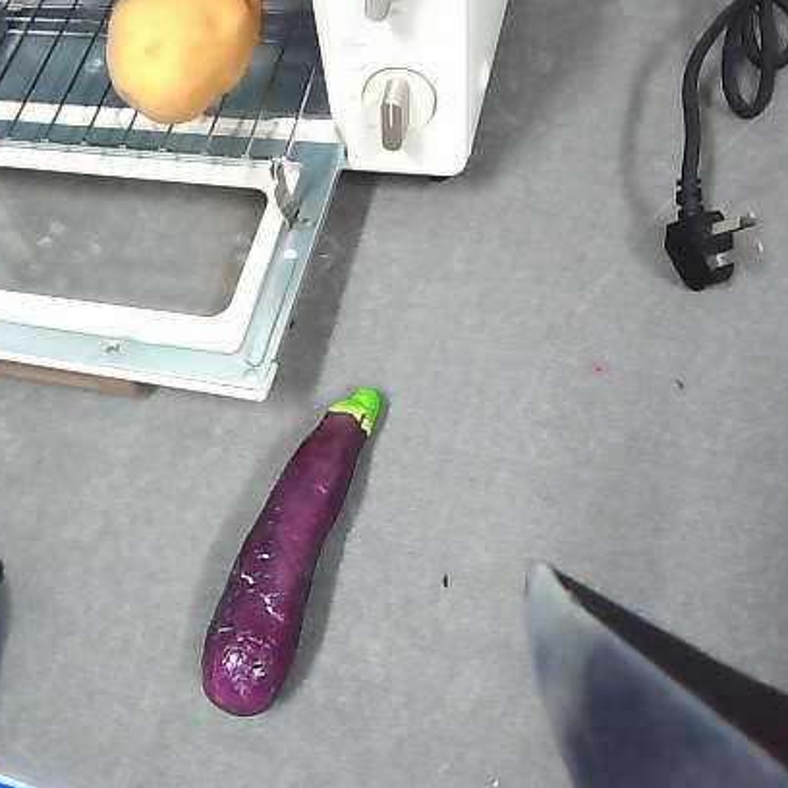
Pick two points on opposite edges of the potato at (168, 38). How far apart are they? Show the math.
True size ≈ 7.2 cm
Opposite edges: (109, 38), (257, 38)
Apparent size = 257 - 109 = 148 px
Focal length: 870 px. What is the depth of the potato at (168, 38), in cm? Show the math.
Distance from the camera = focal length · true size / apparent size = 870 · 7.2 / 148 = 42.3 cm
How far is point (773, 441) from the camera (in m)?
0.39
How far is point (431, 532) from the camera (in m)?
0.40
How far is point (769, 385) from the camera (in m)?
0.41
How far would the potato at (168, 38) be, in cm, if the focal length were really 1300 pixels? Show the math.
Distance from the camera = focal length · true size / apparent size = 1300 · 7.2 / 148 = 63.2 cm
